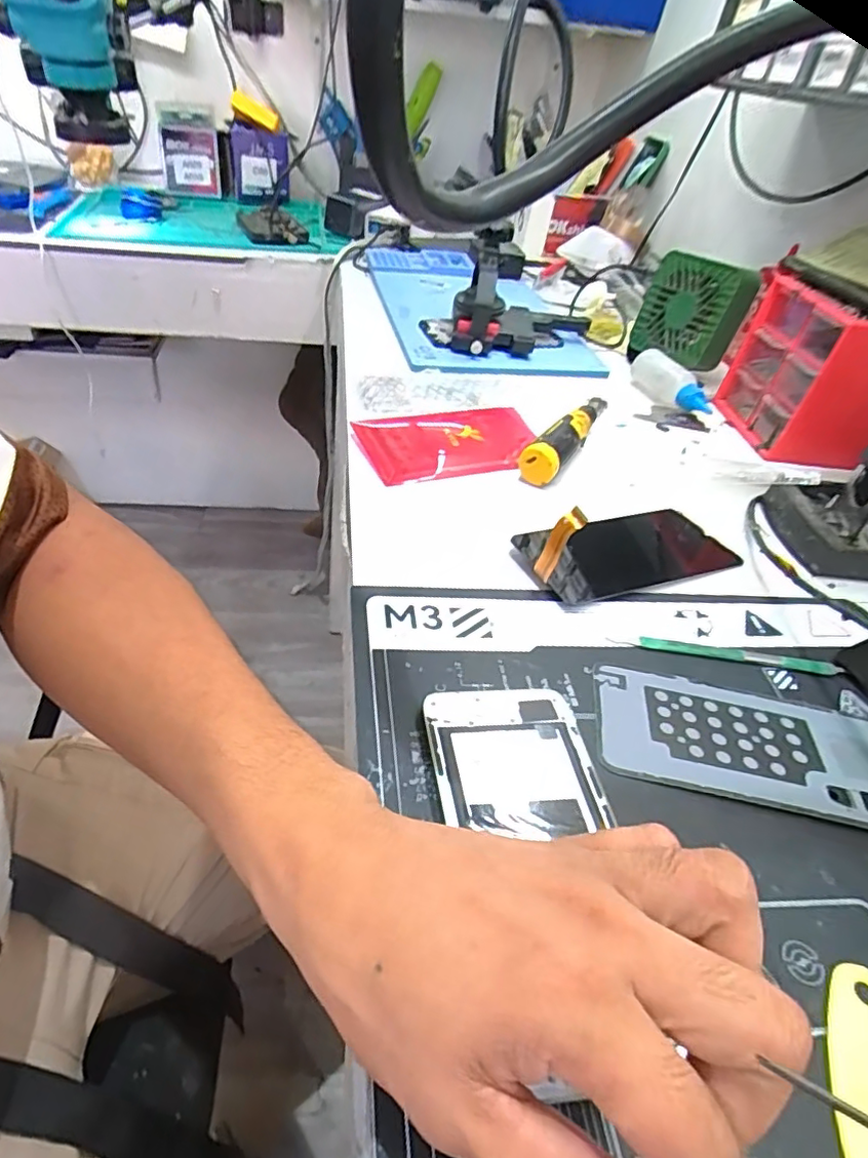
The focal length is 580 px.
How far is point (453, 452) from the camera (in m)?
0.49
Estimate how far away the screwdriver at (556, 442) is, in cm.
50.2
